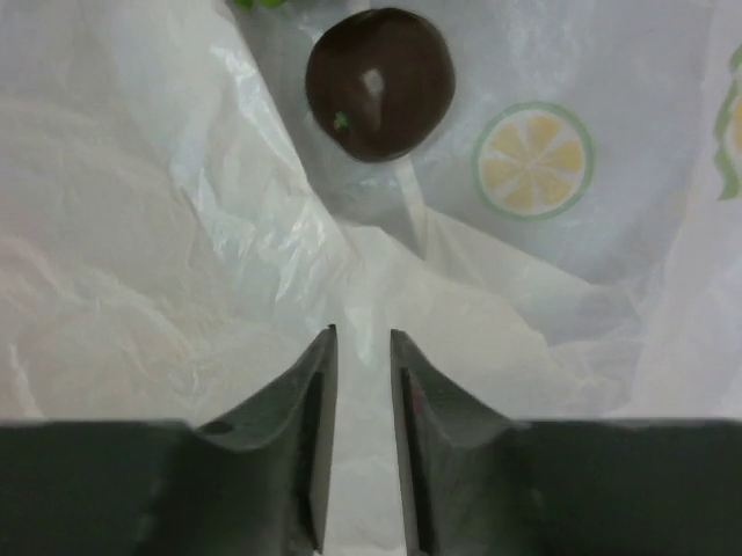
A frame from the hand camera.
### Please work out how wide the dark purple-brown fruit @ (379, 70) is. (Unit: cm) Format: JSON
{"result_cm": 6.3}

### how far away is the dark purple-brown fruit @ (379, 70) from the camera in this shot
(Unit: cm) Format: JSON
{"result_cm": 18.7}

